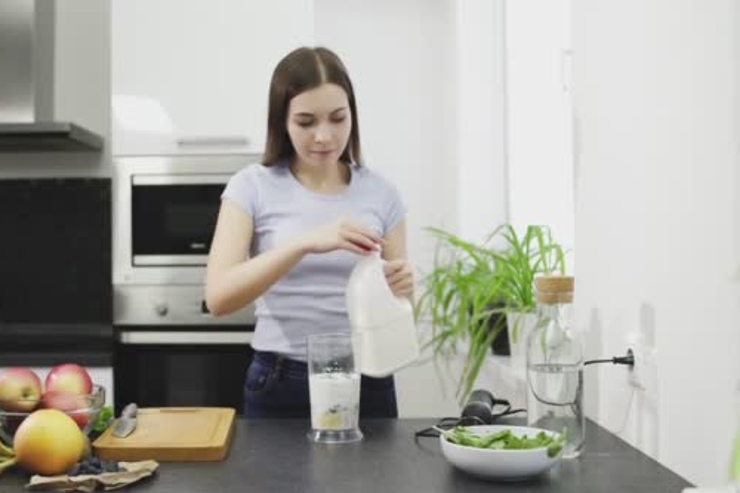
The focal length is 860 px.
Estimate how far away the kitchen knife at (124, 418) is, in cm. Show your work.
Edge pixels: (137, 404), (114, 436)
Physical size parallel to the image plane ≈ 6.3 cm
Size in the image = √((137 − 114)² + (436 − 404)²) = 39 px
Depth = focal length × physical size / size in the image = 860 × 6.3 / 39 = 138.9 cm
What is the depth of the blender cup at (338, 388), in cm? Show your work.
Edge pixels: (332, 332), (336, 443)
Physical size parallel to the image plane ≈ 17.4 cm
Size in the image = √((336 − 332)² + (443 − 332)²) = 111 px
Depth = focal length × physical size / size in the image = 860 × 17.4 / 111 = 134.8 cm
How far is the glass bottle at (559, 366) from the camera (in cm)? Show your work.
Edge pixels: (560, 275), (565, 457)
Physical size parallel to the image plane ≈ 28.1 cm
Size in the image = √((565 − 560)² + (457 − 275)²) = 182 px
Depth = focal length × physical size / size in the image = 860 × 28.1 / 182 = 132.8 cm
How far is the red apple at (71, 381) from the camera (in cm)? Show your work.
Edge pixels: (45, 379), (93, 384)
Physical size parallel to the image plane ≈ 7.4 cm
Size in the image = √((93 − 45)² + (384 − 379)²) = 48 px
Depth = focal length × physical size / size in the image = 860 × 7.4 / 48 = 132.6 cm
